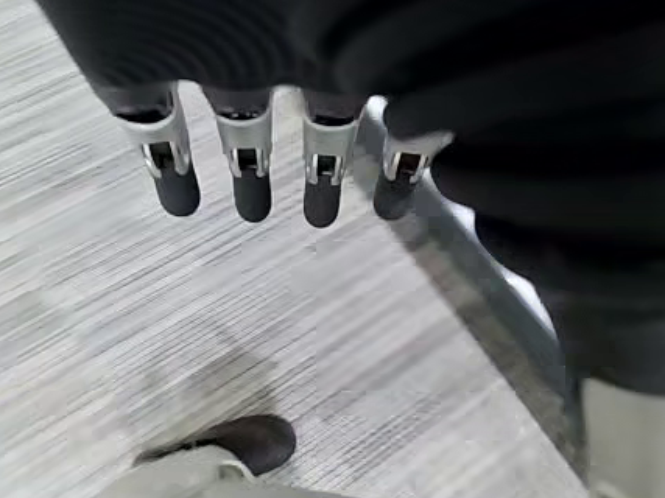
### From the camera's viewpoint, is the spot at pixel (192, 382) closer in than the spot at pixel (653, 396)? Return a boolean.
false

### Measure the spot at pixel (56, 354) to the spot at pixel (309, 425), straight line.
282 millimetres

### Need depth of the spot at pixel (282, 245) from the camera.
586 millimetres

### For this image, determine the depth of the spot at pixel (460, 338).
560 millimetres

